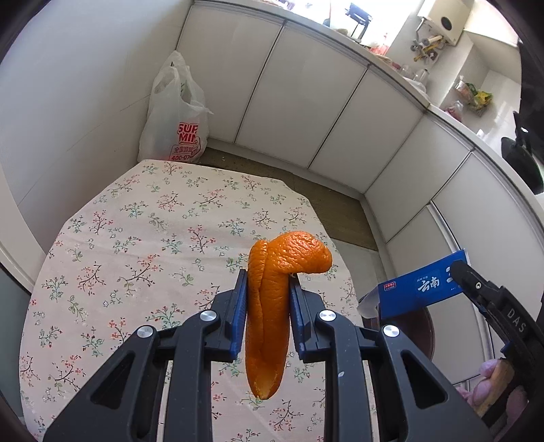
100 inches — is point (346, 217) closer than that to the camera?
Yes.
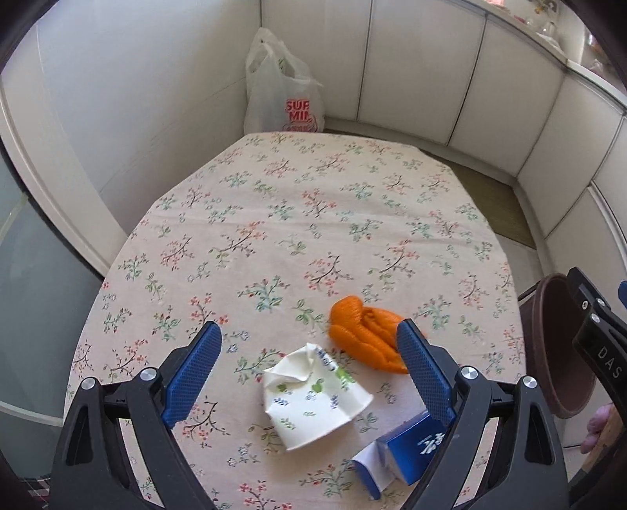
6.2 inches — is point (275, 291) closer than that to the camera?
No.
